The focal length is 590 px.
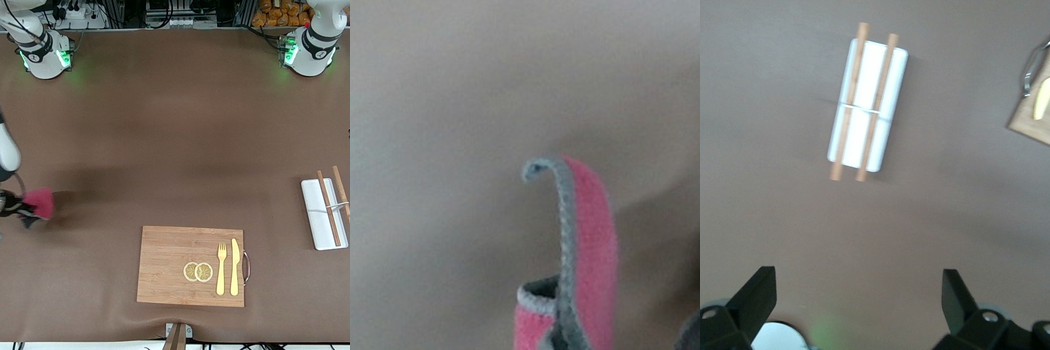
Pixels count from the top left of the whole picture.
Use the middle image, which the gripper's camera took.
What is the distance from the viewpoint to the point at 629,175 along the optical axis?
237mm

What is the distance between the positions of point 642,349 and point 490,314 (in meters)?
0.070

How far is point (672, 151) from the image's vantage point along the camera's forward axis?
0.231 metres

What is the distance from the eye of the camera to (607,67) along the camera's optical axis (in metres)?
0.228

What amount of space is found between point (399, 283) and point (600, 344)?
0.434ft

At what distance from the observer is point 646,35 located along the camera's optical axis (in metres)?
0.222

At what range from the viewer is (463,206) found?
0.256m

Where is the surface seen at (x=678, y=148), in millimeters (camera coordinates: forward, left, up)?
(230, -61, 11)

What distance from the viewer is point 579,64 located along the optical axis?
0.757 ft

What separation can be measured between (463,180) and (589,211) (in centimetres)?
11.0

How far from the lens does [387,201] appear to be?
26.3 cm

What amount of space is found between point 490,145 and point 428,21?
0.053m

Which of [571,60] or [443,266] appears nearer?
[571,60]

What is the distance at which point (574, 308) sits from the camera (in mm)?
129

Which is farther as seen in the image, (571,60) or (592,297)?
(571,60)

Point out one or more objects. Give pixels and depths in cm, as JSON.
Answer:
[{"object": "cloth", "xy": [588, 272], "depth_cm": 13.7}]

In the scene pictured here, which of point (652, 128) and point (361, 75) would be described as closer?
point (652, 128)

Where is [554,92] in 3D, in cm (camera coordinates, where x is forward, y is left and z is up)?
(23.5, -1.2, 3.3)
